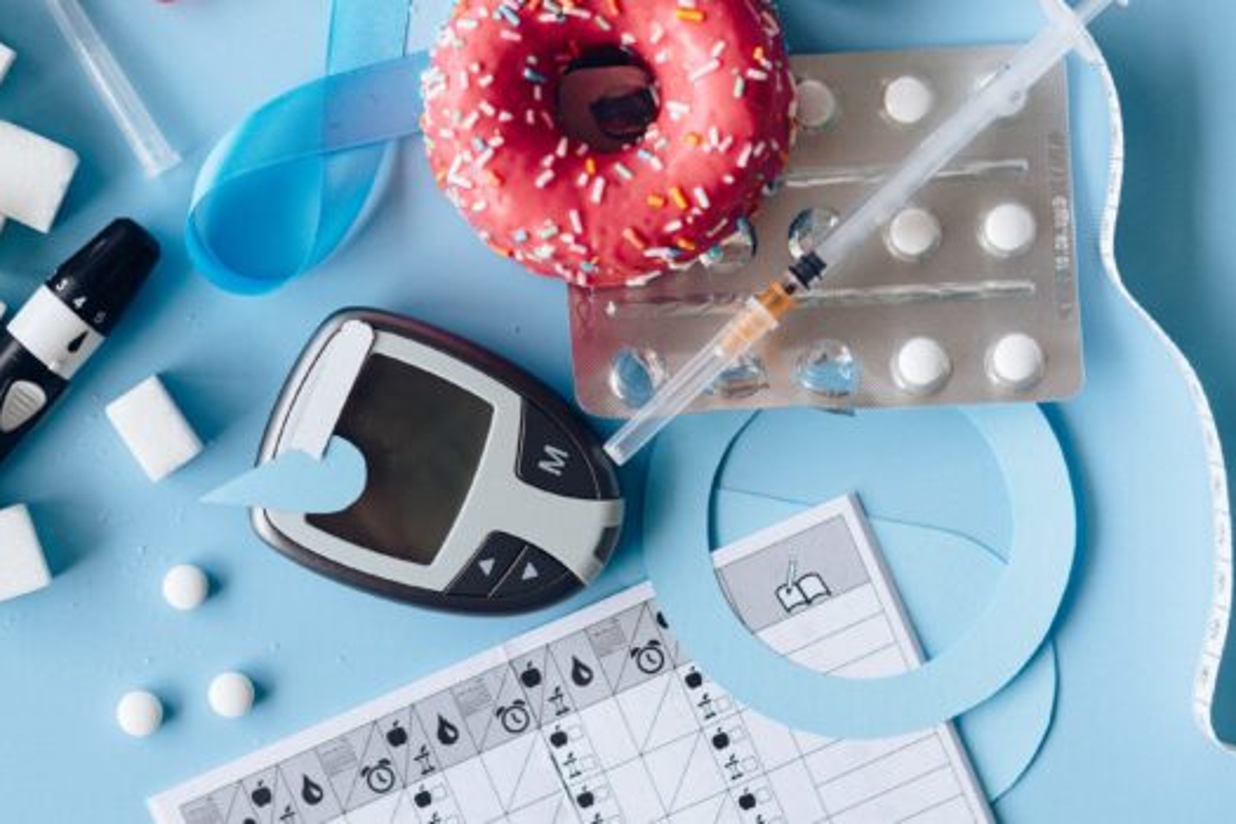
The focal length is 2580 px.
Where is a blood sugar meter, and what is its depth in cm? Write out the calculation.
Position in the image: (443, 472)
Endpoints: (288, 382), (603, 561)
Span in the image = √((603 - 288)² + (561 - 382)²) = 362 px
Actual span ≈ 7.9 cm
Depth = focal length × actual span / span in the image = 2580 × 7.9 / 362 = 56.3 cm
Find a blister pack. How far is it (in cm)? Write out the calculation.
Position in the image: (895, 288)
Endpoints: (575, 382), (1070, 180)
Span in the image = √((1070 - 575)² + (382 - 180)²) = 535 px
Actual span ≈ 11.7 cm
Depth = focal length × actual span / span in the image = 2580 × 11.7 / 535 = 56.4 cm
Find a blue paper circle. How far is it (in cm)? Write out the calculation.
Position in the image: (865, 695)
Endpoints: (658, 592), (1062, 587)
Span in the image = √((1062 - 658)² + (592 - 587)²) = 404 px
Actual span ≈ 9.0 cm
Depth = focal length × actual span / span in the image = 2580 × 9.0 / 404 = 57.5 cm
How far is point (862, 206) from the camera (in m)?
0.558
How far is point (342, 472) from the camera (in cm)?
56.3
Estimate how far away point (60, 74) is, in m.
0.576
